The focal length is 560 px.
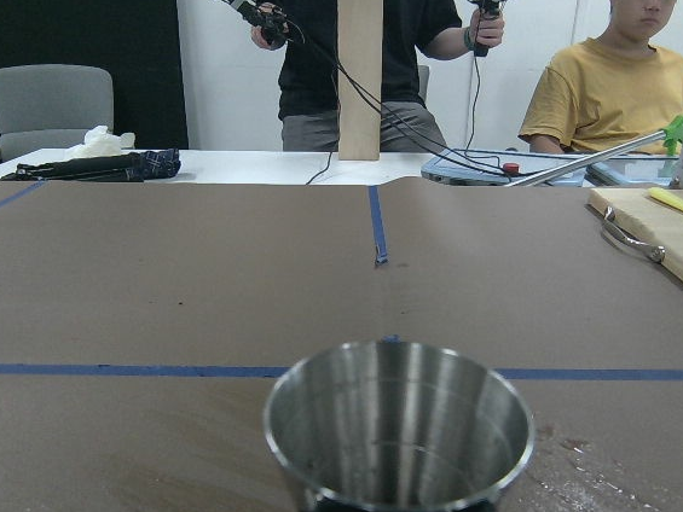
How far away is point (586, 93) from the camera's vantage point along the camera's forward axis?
1657mm

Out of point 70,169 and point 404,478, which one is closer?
point 404,478

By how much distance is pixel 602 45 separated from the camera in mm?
1661

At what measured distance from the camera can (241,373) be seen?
318mm

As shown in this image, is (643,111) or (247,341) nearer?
(247,341)

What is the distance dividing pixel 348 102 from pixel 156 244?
0.807 metres

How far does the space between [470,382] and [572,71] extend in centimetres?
178.2

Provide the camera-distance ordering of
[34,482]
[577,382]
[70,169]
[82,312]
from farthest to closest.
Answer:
[70,169] → [82,312] → [577,382] → [34,482]

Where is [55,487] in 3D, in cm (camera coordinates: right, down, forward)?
(-12.2, 9.9, 24.0)

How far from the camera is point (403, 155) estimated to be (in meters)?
1.332

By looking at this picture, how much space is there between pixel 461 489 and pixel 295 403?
0.140 ft

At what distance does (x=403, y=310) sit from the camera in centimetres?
38.7

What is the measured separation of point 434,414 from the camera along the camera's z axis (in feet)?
0.417

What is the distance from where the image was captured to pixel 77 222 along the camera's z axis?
0.561 m

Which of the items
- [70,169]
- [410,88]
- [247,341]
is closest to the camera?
[247,341]

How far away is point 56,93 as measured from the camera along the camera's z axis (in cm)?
218.8

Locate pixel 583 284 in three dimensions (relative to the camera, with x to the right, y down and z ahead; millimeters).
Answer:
(185, 22, 426)

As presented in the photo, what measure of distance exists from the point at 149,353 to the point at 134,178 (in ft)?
2.490

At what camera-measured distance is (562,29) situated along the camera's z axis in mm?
2372

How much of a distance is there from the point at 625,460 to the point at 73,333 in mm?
322

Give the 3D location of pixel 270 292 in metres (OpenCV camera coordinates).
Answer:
(-0.052, 0.027, 0.414)

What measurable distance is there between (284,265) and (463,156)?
80.9 cm
